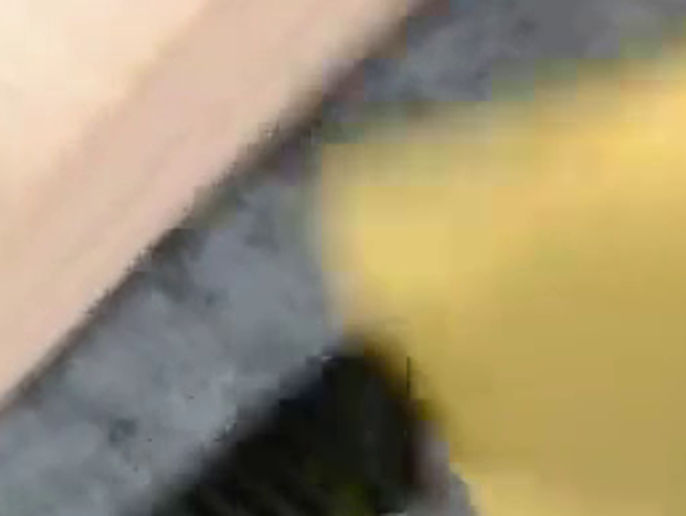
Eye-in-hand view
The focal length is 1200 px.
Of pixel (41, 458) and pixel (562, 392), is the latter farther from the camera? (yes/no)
no
